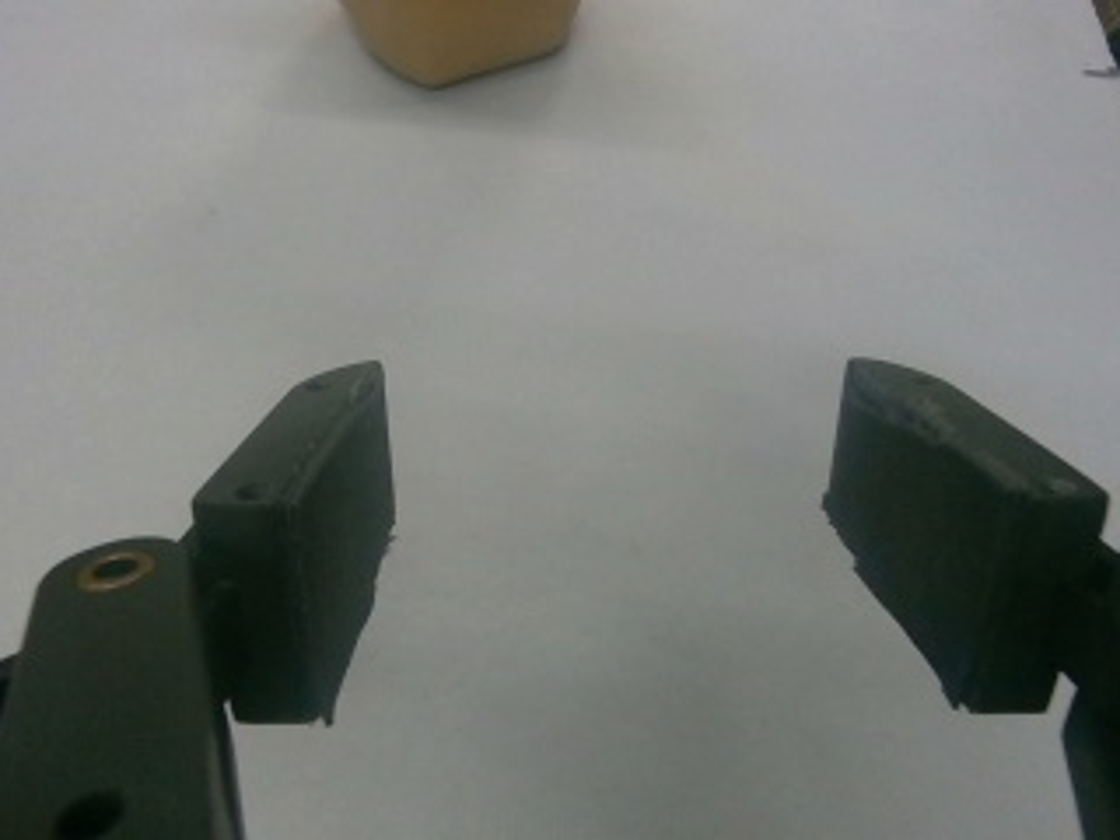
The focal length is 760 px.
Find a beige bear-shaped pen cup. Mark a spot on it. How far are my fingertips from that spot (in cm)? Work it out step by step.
Where the fingertips would meet: at (619, 464), depth ≈ 11.2 cm
Beige bear-shaped pen cup: at (442, 43), depth ≈ 21.1 cm
Ahead = object depth - fingertip depth = 21.1 - 11.2 = 9.9 cm
Right of the fingertips ≈ -4.1 cm
Down from the fingertips ≈ -11.1 cm
Straight-line distance = √(ahead² + right² + down²) = √(9.9² + (-4.1)² + (-11.1)²) = 15.4 cm
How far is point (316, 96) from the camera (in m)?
0.227
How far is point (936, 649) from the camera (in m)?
0.081
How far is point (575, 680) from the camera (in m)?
0.128
